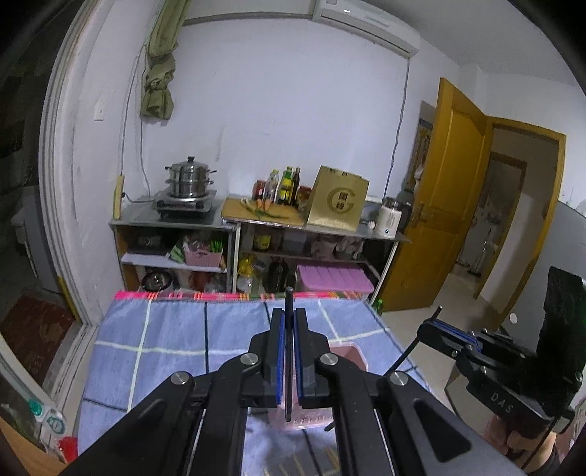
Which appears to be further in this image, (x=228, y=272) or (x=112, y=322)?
(x=228, y=272)

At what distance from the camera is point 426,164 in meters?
1.215

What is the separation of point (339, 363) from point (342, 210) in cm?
119.9

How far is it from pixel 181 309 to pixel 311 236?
1257mm

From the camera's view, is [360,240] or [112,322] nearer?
[112,322]

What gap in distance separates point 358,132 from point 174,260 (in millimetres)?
1513

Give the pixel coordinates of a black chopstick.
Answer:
(288, 366)

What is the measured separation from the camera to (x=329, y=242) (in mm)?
1647

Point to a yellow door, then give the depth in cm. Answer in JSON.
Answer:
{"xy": [450, 205], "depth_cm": 141.6}

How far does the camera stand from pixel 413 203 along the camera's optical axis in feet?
4.455

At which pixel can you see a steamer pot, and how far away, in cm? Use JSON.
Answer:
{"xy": [188, 181], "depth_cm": 109.8}

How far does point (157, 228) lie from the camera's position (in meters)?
1.183

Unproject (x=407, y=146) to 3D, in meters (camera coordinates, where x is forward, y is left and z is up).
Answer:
(1.500, -0.954, 0.896)

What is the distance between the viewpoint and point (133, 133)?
0.946m

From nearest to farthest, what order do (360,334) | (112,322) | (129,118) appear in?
1. (112,322)
2. (360,334)
3. (129,118)

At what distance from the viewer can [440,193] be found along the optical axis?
4.387 ft

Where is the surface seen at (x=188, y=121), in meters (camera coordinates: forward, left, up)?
(1.191, 0.684, 0.898)

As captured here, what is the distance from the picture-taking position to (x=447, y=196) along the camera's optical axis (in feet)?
4.464

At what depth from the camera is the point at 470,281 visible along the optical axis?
109.59 inches

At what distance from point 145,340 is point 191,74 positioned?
156.6cm
